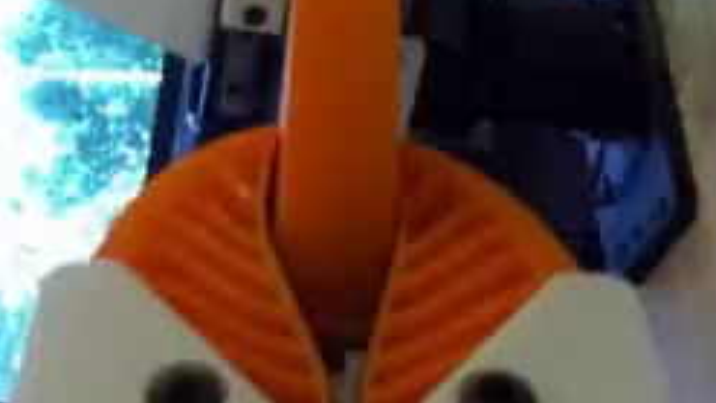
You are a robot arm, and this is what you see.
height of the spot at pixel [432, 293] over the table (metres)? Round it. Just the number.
0.17
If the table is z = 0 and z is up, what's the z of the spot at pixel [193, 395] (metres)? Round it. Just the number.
0.20
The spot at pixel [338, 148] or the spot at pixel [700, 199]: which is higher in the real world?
spot at pixel [338, 148]
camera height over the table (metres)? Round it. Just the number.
0.20
